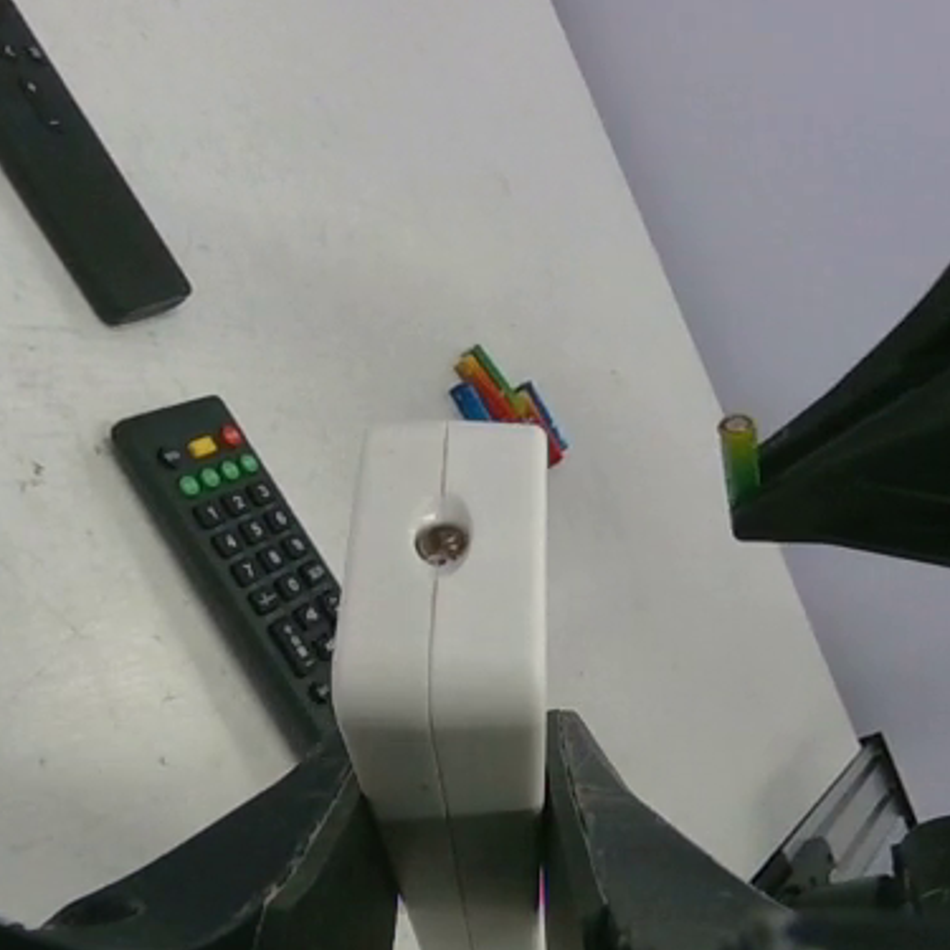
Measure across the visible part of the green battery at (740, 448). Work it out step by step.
True span ≈ 2.4 cm
Edge pixels: (735, 415), (747, 495)
Apparent span = √((747 - 735)² + (495 - 415)²) = 81 px
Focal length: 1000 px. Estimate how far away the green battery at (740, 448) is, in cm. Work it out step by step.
Distance from the camera = focal length × true span / apparent span = 1000 × 2.4 / 81 = 29.6 cm
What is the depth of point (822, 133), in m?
0.777
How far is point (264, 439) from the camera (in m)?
0.374
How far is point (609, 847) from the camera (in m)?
0.091
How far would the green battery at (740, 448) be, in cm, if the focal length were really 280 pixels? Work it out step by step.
Distance from the camera = focal length × true span / apparent span = 280 × 2.4 / 81 = 8.3 cm
